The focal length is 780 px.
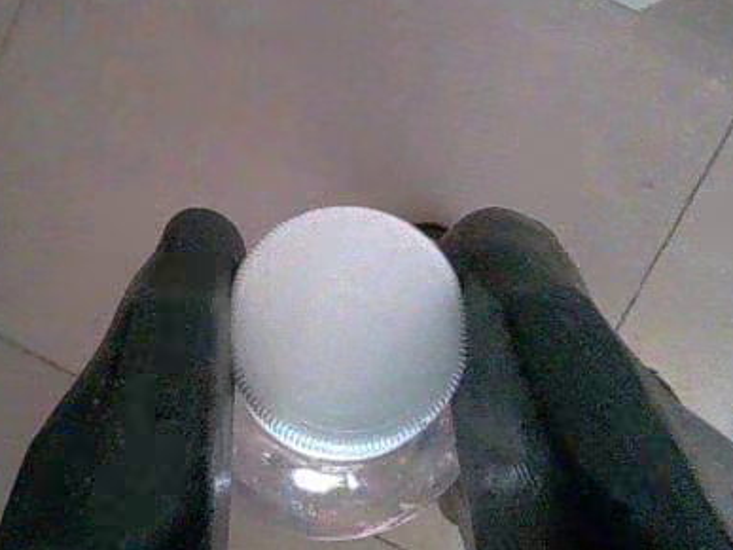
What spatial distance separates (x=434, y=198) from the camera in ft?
2.13

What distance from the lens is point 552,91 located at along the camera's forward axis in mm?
635

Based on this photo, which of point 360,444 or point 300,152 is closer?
point 360,444

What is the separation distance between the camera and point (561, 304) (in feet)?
0.26

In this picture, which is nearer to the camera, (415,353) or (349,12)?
(415,353)

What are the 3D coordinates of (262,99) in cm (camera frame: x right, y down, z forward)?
(-8.9, -15.0, 64.9)

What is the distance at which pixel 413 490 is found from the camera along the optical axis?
0.10 metres

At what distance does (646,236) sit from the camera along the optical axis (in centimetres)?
64.8

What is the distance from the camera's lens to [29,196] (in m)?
0.67

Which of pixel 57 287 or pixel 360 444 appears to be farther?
pixel 57 287

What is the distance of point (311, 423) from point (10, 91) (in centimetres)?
68.7

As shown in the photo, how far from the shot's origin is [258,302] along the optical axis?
8.6 centimetres

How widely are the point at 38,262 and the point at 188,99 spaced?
20.5 centimetres

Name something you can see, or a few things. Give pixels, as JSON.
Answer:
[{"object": "clear white-capped plastic bottle", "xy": [347, 346]}]

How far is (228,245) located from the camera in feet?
0.31

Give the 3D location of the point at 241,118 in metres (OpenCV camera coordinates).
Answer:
(-0.108, -0.135, 0.653)

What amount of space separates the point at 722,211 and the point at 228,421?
25.35 inches

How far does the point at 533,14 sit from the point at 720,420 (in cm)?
36.2
